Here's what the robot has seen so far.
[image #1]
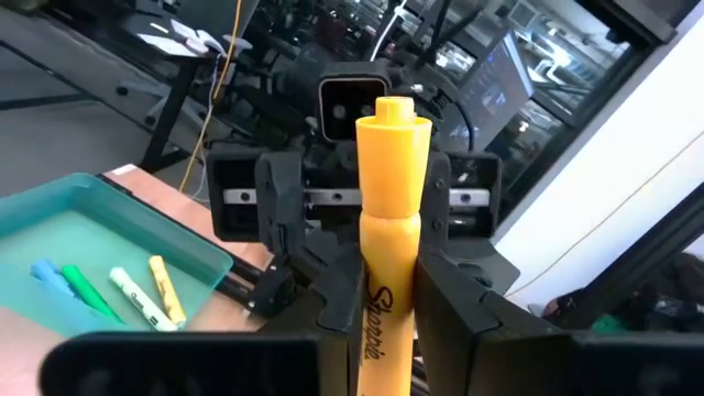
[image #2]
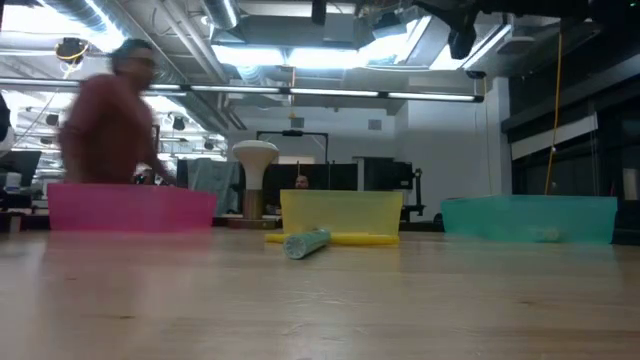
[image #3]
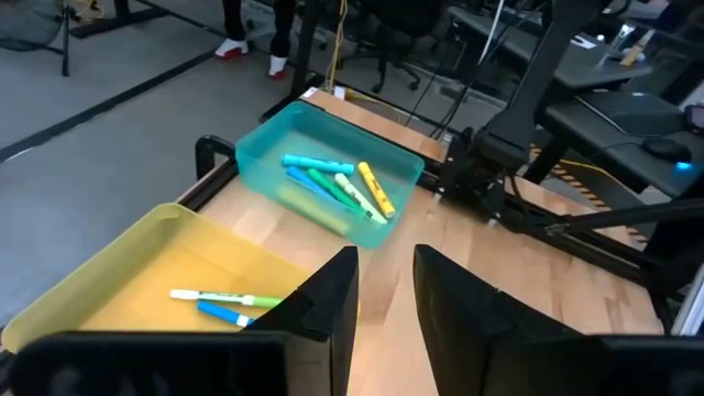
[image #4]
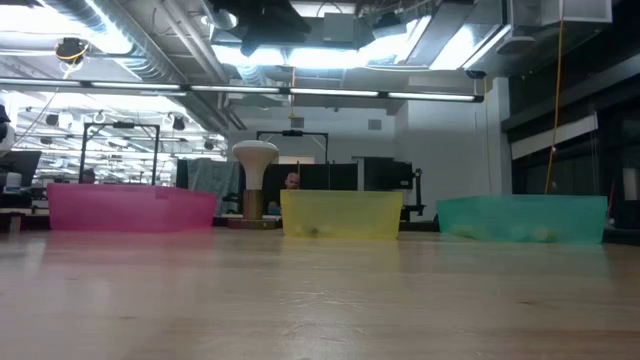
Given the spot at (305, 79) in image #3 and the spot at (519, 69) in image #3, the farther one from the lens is the spot at (305, 79) in image #3.
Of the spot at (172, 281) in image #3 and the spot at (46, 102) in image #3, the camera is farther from the spot at (46, 102) in image #3.
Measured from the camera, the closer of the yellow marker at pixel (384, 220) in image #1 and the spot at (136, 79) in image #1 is the yellow marker at pixel (384, 220) in image #1.
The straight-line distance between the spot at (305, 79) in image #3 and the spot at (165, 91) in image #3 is 0.8 m.
